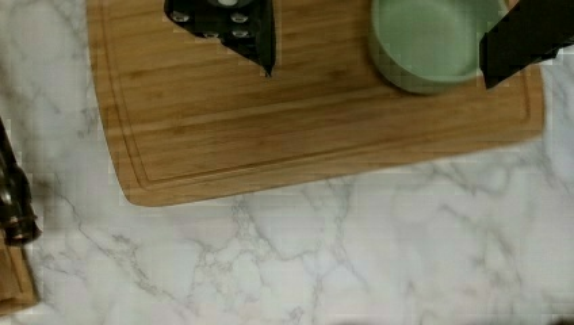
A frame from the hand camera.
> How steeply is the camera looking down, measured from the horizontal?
roughly 82°
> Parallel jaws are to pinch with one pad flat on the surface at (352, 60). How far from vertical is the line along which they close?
roughly 3°
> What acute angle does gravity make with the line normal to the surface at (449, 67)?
roughly 11°
